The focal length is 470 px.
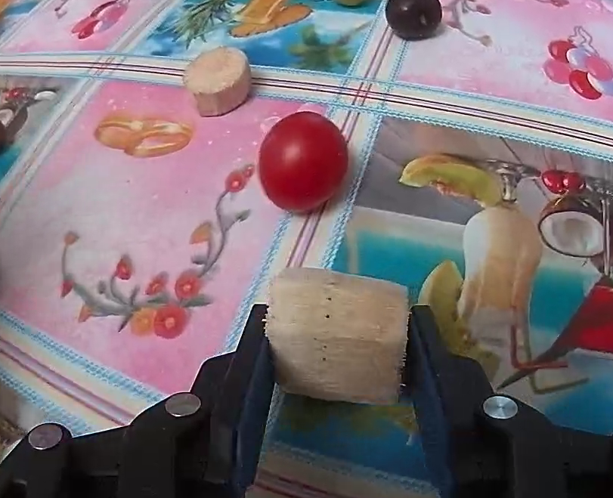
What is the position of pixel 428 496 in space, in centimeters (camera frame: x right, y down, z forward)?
(3.1, 6.7, 10.9)

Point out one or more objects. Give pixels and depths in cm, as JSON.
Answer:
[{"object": "red tomato", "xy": [302, 160], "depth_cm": 14.2}, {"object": "pale sugarcane chunk", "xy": [337, 336], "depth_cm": 10.4}]

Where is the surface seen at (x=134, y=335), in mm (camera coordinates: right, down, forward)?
(-56, 29, 145)

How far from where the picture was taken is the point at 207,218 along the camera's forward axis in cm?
16.5

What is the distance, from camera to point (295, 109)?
187 millimetres

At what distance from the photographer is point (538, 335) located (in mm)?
126

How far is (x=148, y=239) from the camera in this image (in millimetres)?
164

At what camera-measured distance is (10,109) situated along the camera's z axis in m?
0.223

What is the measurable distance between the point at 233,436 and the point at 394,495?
0.192ft

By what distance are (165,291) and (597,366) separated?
140 mm

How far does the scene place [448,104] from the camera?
0.587 feet

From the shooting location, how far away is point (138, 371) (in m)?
0.138

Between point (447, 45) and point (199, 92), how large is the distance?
11.9 centimetres

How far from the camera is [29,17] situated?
0.955ft

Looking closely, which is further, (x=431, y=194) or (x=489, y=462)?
(x=431, y=194)

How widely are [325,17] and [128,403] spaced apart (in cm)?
20.4

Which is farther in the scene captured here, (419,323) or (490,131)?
(490,131)

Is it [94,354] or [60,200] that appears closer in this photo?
[94,354]
